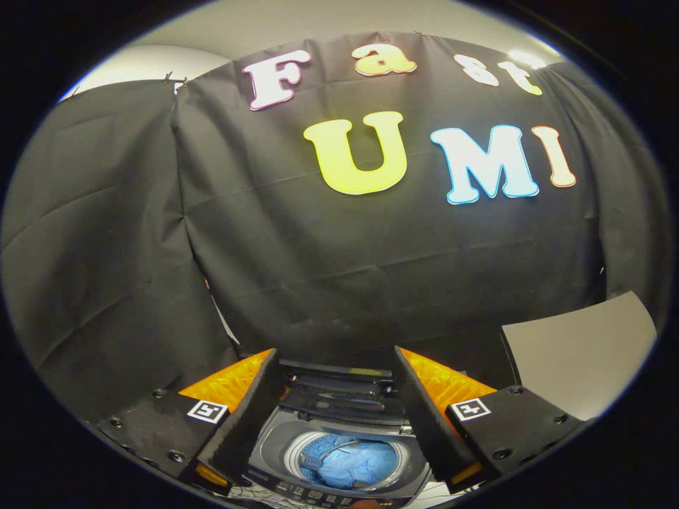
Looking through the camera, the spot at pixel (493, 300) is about 69.3 cm away.
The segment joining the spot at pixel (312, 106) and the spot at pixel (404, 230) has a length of 55.8 cm.
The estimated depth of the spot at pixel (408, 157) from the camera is 63.1 cm.
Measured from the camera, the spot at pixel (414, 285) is 73.4 cm away.
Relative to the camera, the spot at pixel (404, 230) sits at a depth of 69.9 cm.
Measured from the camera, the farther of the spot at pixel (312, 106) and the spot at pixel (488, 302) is the spot at pixel (488, 302).
